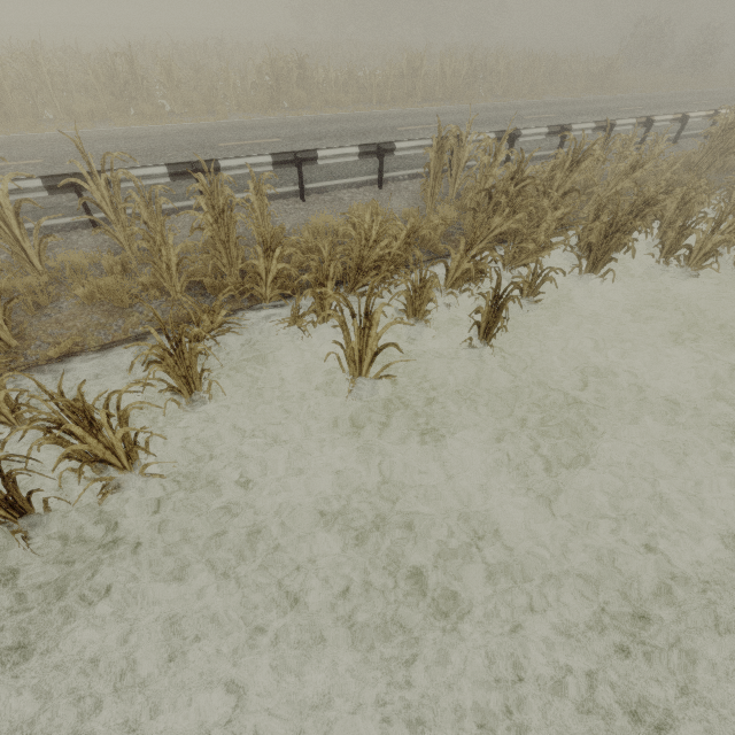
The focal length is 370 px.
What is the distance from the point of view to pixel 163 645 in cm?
307

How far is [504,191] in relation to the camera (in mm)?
6160

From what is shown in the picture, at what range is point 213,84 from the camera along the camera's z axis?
1577 cm

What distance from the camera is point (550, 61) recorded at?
24156 mm

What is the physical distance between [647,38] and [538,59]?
65.1 feet

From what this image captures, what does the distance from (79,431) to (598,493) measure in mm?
5308

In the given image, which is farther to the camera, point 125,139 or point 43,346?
point 125,139

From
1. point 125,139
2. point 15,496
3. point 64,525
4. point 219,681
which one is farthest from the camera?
point 125,139

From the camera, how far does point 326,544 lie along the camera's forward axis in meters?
3.74

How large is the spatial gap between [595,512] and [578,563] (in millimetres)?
669

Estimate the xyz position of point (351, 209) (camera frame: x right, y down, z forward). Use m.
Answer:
(-0.29, -3.00, 6.98)

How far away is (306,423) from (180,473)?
1.54 metres

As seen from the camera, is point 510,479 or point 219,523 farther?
point 510,479

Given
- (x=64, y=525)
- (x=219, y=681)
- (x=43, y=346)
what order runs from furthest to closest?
(x=43, y=346), (x=64, y=525), (x=219, y=681)

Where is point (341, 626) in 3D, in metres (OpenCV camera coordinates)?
(-0.23, 2.29, 3.25)

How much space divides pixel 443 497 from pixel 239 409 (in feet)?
9.32

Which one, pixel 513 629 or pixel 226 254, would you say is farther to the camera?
pixel 226 254

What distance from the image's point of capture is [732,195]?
29.6 ft

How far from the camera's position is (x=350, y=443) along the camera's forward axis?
4637mm

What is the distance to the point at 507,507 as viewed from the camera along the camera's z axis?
4105 millimetres

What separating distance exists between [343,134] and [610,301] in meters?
9.21

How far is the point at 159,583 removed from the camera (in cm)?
339

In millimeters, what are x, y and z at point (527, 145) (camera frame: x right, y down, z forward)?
(5102, -7077, 11703)
